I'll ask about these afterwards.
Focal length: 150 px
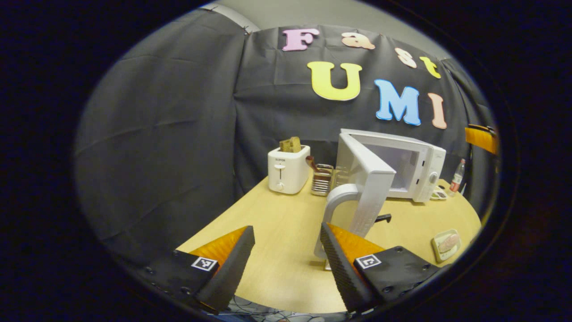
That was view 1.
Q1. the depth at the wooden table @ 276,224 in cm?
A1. 37.2 cm

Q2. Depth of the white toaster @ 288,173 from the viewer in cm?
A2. 51.4 cm

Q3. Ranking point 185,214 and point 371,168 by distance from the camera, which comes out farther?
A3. point 185,214

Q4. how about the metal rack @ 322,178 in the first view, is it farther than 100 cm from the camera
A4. no

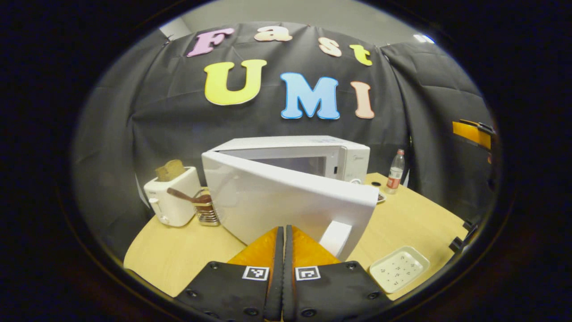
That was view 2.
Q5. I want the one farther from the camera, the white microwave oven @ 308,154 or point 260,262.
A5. the white microwave oven @ 308,154

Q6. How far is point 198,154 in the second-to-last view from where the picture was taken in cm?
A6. 63.7 cm

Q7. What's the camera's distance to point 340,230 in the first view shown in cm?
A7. 11.9 cm

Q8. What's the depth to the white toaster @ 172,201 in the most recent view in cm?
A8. 32.0 cm

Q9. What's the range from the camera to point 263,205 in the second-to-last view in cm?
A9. 46.3 cm

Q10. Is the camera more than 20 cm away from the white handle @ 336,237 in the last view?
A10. no

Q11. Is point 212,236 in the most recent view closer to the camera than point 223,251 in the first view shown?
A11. no

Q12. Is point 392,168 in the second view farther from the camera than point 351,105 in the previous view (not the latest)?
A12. no

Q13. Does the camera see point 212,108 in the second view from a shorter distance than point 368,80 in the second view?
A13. yes

